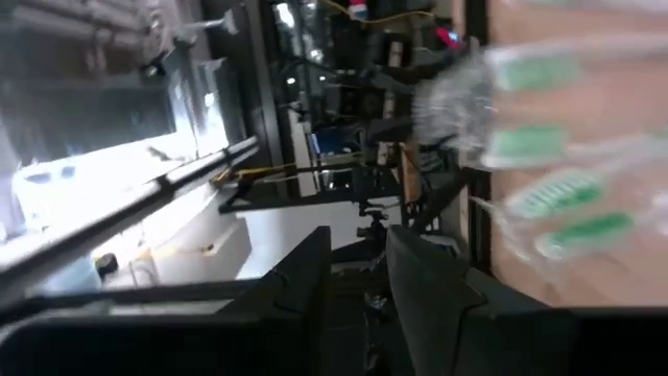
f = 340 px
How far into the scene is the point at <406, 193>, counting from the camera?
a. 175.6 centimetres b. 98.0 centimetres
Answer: a
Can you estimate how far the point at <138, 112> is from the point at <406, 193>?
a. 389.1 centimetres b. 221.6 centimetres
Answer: b
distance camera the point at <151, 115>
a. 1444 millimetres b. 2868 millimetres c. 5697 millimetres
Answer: b
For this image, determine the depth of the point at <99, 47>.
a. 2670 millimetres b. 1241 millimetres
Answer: a
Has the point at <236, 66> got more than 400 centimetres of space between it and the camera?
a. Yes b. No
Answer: a
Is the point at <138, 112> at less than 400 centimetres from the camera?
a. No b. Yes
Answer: b
